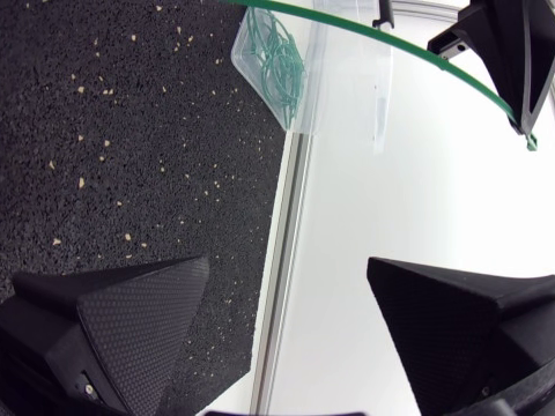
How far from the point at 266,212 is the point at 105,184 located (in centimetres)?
30.6

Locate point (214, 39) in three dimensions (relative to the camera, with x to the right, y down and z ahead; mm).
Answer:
(-69, -177, 232)

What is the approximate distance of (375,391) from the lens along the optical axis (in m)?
0.469

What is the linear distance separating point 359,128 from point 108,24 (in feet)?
1.133

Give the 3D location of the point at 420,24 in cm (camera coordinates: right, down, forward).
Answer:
(41.1, -53.2, 54.3)

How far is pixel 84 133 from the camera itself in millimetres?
129

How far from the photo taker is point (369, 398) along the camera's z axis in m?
0.469

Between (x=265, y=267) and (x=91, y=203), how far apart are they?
0.385 metres

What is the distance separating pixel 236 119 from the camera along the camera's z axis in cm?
30.8

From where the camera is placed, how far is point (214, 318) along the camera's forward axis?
312 millimetres

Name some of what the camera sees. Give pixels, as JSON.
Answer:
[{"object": "tie", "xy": [404, 45]}]

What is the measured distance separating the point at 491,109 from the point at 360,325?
0.616 m

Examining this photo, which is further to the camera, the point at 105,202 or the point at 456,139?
the point at 456,139

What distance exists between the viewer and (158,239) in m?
0.212

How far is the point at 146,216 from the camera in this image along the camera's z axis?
0.641ft

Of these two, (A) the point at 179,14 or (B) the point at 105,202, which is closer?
(B) the point at 105,202

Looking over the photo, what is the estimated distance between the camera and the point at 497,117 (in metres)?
0.453

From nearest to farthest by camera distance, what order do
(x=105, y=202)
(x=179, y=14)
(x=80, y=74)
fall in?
1. (x=80, y=74)
2. (x=105, y=202)
3. (x=179, y=14)
